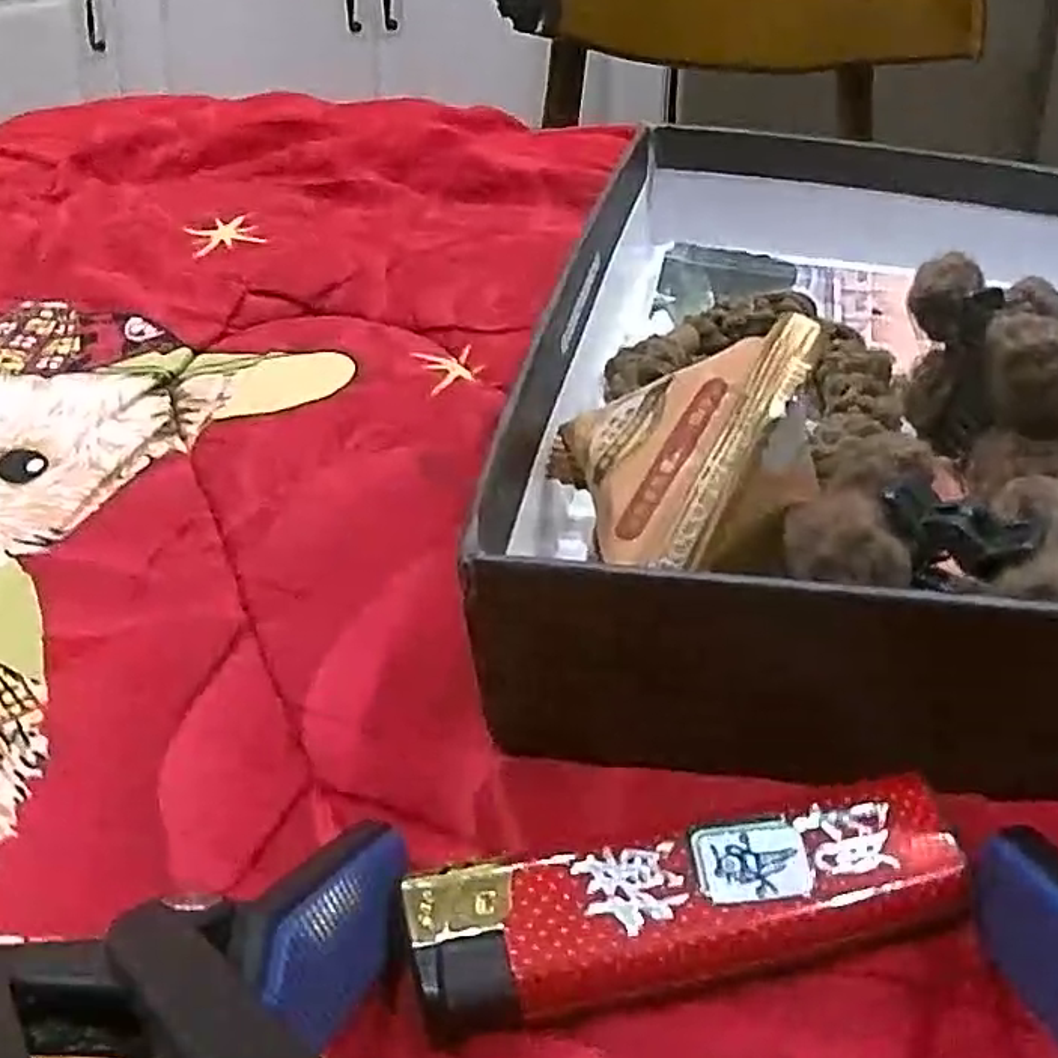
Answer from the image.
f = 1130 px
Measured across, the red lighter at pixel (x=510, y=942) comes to 21 mm.
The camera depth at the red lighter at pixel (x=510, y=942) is 139 mm.
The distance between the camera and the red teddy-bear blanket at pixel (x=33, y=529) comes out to 222 mm.
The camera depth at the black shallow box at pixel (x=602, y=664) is 169 mm.
